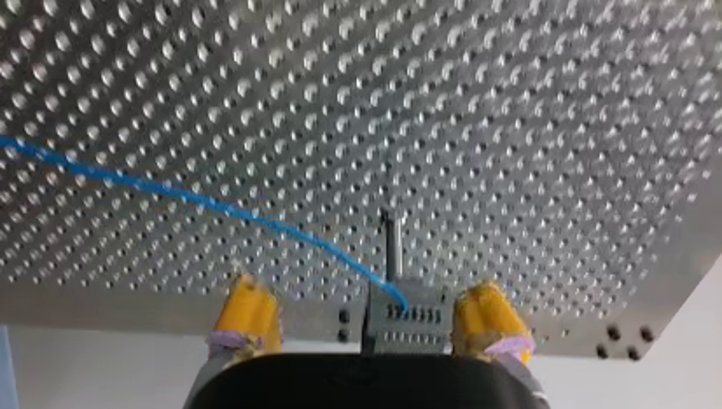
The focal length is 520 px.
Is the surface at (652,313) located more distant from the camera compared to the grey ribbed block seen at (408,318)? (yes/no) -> yes
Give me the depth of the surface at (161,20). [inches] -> 11.5 in
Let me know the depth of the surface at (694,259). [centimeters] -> 40.4 cm
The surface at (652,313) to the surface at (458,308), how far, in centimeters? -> 39.8 cm
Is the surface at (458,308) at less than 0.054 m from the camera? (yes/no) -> no
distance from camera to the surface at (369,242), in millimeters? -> 402 mm
